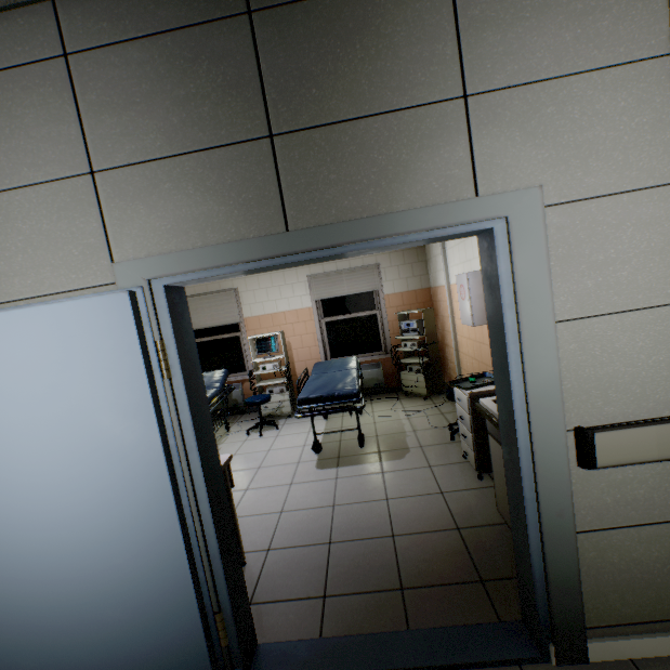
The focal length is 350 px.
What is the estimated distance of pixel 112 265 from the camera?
1.58 metres

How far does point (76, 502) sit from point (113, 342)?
29.8 inches

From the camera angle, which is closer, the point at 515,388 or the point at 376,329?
the point at 515,388

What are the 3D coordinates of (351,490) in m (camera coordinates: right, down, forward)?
(0.16, 1.55, 3.42)

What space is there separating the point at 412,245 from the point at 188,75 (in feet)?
3.94

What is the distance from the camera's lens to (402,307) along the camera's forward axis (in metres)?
6.46

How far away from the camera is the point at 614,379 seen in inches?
59.2

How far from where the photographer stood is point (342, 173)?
4.86 ft

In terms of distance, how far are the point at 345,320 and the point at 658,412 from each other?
210 inches

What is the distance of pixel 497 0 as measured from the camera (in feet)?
4.54

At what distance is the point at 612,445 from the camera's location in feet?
4.86

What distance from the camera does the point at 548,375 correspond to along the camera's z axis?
149 centimetres

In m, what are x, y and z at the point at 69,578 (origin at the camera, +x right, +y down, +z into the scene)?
(-1.22, 1.13, 1.59)

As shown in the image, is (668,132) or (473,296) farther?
(473,296)

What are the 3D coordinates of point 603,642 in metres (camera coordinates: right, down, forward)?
(1.26, 1.44, 1.61)

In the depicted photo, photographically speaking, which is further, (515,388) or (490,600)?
(490,600)

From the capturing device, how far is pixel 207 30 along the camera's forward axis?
1455 mm

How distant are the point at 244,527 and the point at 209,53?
11.0ft

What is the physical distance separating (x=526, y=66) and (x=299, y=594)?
309cm

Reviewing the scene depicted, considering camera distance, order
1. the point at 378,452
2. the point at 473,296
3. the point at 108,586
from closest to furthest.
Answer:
the point at 108,586 → the point at 473,296 → the point at 378,452

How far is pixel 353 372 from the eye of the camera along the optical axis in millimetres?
4975

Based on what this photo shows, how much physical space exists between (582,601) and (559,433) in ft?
2.77

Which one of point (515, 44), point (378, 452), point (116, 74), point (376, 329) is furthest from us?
point (376, 329)
